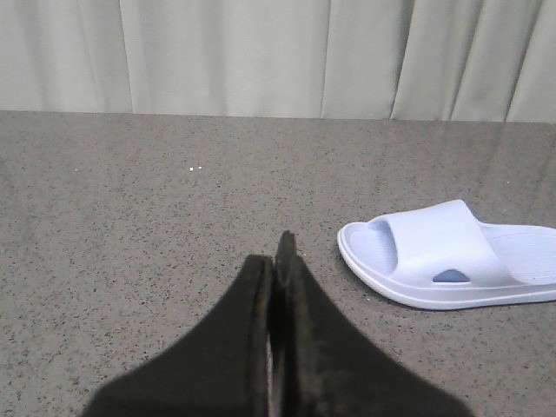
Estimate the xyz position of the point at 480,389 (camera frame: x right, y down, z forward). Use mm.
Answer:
(147, 146, 312)

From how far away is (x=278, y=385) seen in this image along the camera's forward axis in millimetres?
94

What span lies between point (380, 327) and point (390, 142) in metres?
0.358

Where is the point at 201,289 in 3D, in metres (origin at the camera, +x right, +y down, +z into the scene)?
(-0.070, 0.091, 0.388)

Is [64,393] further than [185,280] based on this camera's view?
No

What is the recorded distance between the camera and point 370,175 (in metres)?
0.567

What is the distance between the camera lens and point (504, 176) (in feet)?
1.878

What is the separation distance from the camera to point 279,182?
547 millimetres

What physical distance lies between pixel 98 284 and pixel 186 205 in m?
0.140

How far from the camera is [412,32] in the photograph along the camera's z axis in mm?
635

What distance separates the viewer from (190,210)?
0.492 m

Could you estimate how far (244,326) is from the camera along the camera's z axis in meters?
0.080

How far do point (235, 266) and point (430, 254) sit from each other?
180mm

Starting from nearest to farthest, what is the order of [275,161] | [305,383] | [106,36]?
[305,383], [275,161], [106,36]

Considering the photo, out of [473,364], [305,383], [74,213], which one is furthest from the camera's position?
[74,213]

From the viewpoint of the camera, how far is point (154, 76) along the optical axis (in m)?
0.687

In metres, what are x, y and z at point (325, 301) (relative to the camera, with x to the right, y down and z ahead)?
(0.010, 0.025, 0.095)

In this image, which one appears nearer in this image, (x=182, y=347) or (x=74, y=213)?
(x=182, y=347)

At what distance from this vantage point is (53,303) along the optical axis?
1.217 feet

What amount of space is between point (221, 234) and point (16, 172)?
0.299m

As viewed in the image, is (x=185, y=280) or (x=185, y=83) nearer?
(x=185, y=280)

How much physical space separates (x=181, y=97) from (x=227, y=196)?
10.57 inches

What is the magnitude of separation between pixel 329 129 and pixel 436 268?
14.33 inches
